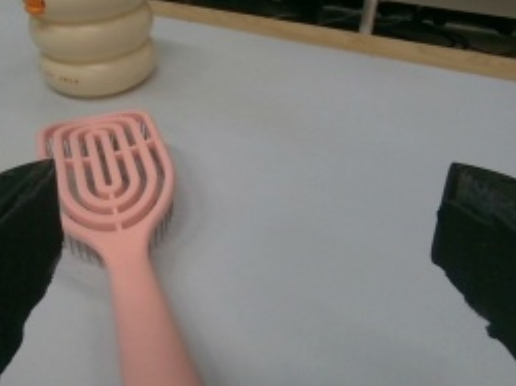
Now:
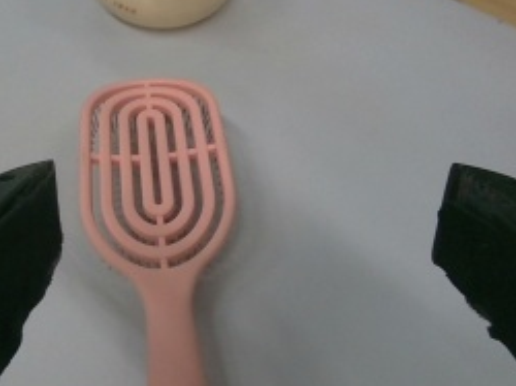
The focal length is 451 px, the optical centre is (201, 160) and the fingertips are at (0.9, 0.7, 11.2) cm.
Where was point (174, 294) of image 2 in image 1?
[131, 250]
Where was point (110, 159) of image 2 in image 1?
[64, 162]
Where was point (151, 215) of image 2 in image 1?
[104, 193]
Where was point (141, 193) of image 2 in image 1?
[93, 179]
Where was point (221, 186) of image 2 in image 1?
[161, 168]
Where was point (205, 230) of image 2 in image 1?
[150, 198]
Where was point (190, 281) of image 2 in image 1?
[144, 238]
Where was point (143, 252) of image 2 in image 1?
[100, 220]
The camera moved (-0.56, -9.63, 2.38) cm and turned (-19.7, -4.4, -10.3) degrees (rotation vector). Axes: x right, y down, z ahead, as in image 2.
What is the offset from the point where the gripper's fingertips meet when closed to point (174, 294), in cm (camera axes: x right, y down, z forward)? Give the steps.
Match in image 1: (131, 250)
Lens distortion: small
Corrected for the turn = (131, 250) rotated by (19.7, 4.4, 10.3) degrees = (166, 83)
Shift in y = 83 - 294 = -211 px
Pixels from centre = 83 - 160 = -77 px
Depth = (focal length * move down - pixels from centre * move ahead) / shift = (451 * (-9.63) - (-77) * 2.38) / (-211) = (-4343.13 - (-183.26)) / (-211) = -4159.87 / (-211) = 19.7 cm
Right of the camera = (x - centre x) * depth / focal length = (174 - 201) * 19.7 / 451 = -1.2 cm
Down from the camera = (y - centre y) * depth / focal length = (294 - 160) * 19.7 / 451 = 5.9 cm
Offset = (right, down, depth) - fingertips = (-1.2, 5.9, 19.7) - (0.9, 0.7, 11.2) = (-2.1, 5.2, 8.5) cm
Would the fingertips close on that exact spot? no
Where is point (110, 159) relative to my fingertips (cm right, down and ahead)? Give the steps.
Match in image 1: (64, 162)
Lens distortion: small
Corrected for the turn = (64, 162) rotated by (19.7, 4.4, 10.3) degrees = (110, -20)
Shift in y = -20 - 159 = -179 px
Pixels from centre = -20 - 160 = -180 px
Depth = (focal length * move down - pixels from centre * move ahead) / shift = (451 * (-9.63) - (-180) * 2.38) / (-179) = (-4343.13 - (-428.4)) / (-179) = -3914.73 / (-179) = 21.9 cm
Right of the camera = (x - centre x) * depth / focal length = (110 - 201) * 21.9 / 451 = -4.4 cm
Down from the camera = (y - centre y) * depth / focal length = (159 - 160) * 21.9 / 451 = 0.0 cm
Offset = (right, down, depth) - fingertips = (-4.4, 0.0, 21.9) - (0.9, 0.7, 11.2) = (-5.3, -0.7, 10.7) cm
Would the fingertips close on that exact spot? no
